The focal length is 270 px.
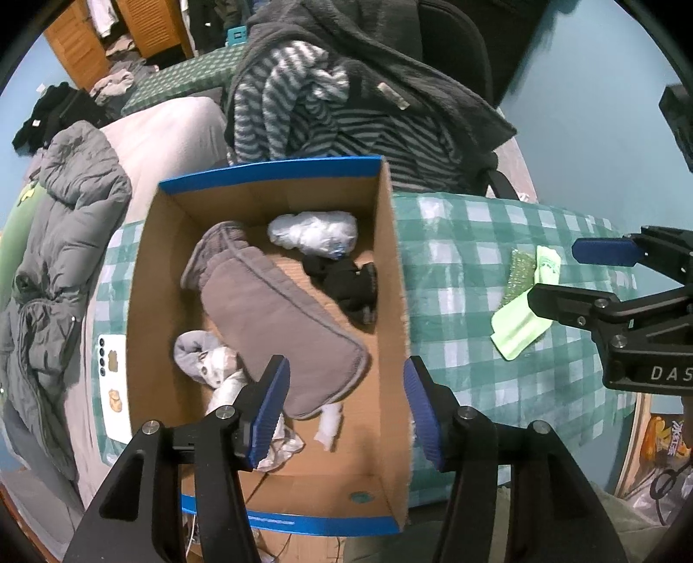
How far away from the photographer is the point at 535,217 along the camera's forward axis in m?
0.317

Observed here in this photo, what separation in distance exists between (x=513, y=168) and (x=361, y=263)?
880 millimetres

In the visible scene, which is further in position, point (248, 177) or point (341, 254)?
point (341, 254)

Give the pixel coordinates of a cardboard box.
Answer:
[390,260]

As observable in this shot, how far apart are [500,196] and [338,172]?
0.346 metres

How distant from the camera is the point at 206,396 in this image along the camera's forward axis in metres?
0.257

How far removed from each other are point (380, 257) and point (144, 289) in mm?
226

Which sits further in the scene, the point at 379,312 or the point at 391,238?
the point at 379,312

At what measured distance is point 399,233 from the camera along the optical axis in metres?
0.305

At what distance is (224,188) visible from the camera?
225 millimetres

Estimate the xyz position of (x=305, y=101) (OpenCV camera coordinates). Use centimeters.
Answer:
(-6.1, -29.0, 32.6)

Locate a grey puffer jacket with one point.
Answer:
(56,243)

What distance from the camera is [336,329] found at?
25.2 cm

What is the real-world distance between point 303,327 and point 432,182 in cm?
44.1

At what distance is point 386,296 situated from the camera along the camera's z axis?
0.723 ft

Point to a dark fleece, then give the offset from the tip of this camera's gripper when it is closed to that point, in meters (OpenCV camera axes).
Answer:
(416, 78), offset (0.113, -0.373, 0.179)

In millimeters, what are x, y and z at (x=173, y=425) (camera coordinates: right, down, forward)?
(-176, 138, 206)

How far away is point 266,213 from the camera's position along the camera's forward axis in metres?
0.280

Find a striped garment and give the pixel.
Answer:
(303, 113)

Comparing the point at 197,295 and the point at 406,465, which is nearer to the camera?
the point at 406,465

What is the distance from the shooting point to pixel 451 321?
11.09 inches

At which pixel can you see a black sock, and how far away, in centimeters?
[347,286], 25.3 centimeters

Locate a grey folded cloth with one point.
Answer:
[282,316]
